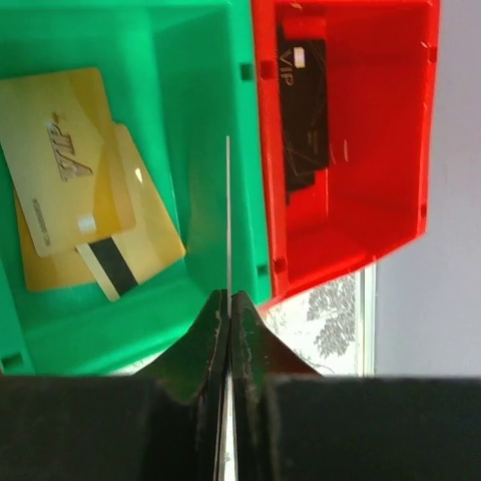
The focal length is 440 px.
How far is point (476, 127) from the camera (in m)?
0.306
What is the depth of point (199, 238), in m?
0.245
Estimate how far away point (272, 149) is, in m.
0.191
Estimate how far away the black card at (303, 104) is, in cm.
28.0
